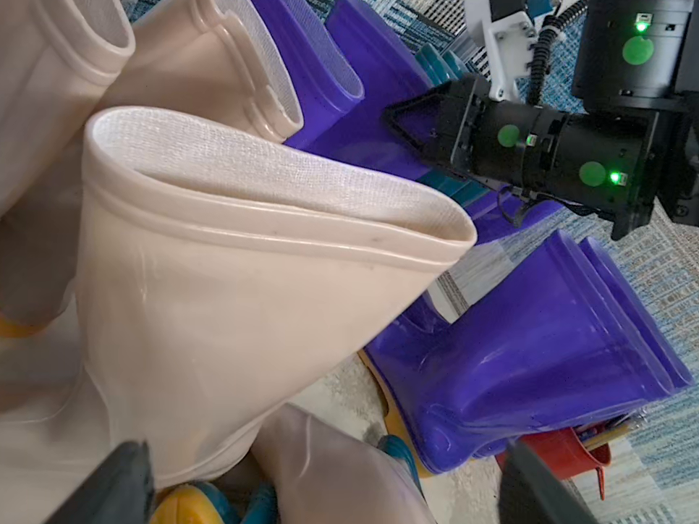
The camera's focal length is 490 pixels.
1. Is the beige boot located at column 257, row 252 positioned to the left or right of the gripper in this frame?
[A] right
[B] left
[B] left
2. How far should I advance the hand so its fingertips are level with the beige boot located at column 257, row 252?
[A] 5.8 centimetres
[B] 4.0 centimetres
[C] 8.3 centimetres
[C] 8.3 centimetres
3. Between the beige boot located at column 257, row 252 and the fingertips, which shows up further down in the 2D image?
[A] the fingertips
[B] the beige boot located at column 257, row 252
[A] the fingertips
